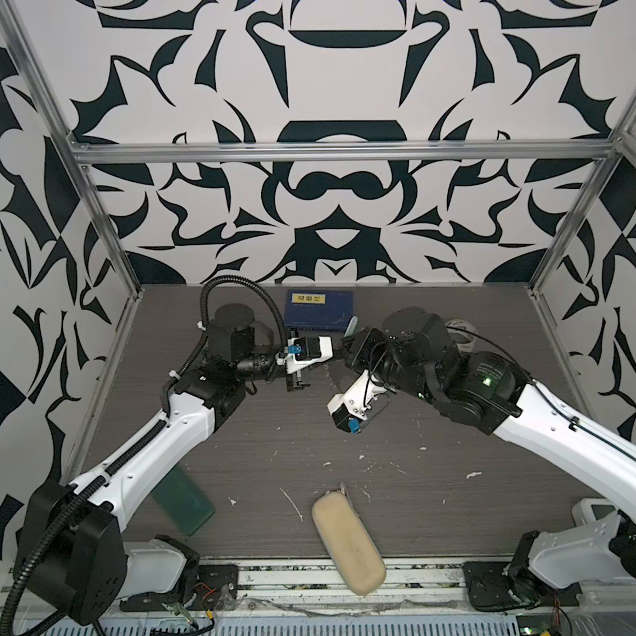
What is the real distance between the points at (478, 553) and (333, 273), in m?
0.777
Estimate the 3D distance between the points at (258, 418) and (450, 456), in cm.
43.7
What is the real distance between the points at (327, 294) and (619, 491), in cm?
85.8
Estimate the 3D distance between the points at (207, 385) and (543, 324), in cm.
97.9
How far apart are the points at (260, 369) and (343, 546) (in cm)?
37.5
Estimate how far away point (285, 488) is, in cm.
87.1
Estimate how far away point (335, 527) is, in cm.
79.3
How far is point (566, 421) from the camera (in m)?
0.446
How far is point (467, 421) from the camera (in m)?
0.472
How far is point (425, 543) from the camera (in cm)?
81.0
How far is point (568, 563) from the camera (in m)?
0.575
